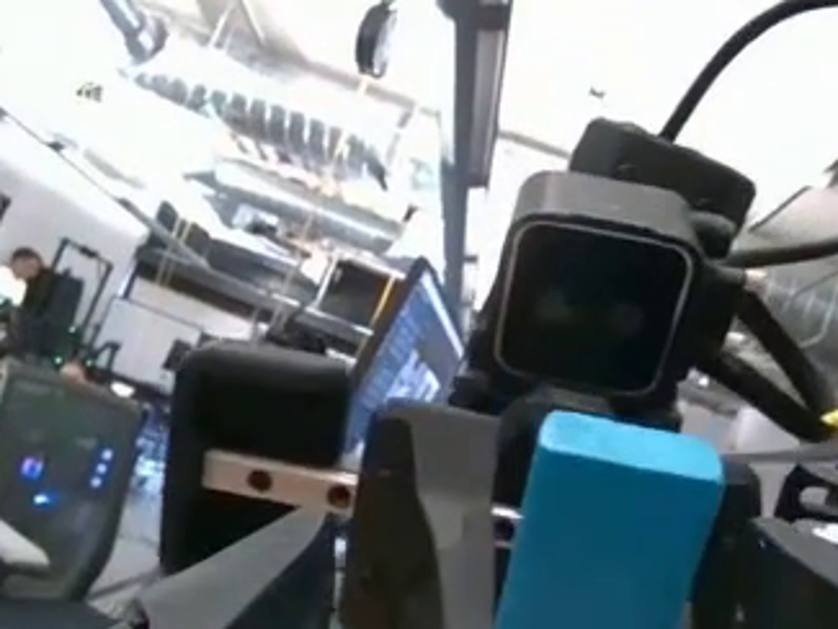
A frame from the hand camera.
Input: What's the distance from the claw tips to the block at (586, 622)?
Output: Approximately 0.014 m
